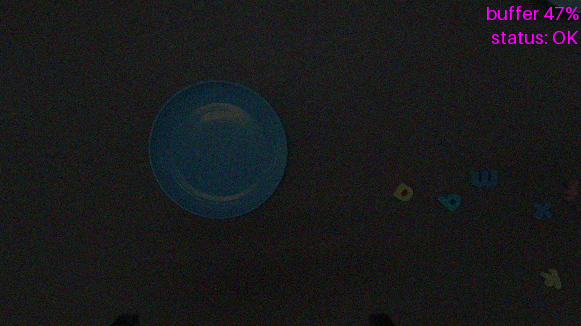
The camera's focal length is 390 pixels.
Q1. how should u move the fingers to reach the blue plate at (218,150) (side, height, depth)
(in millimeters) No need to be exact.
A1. left 81 / up 64 / forward 412

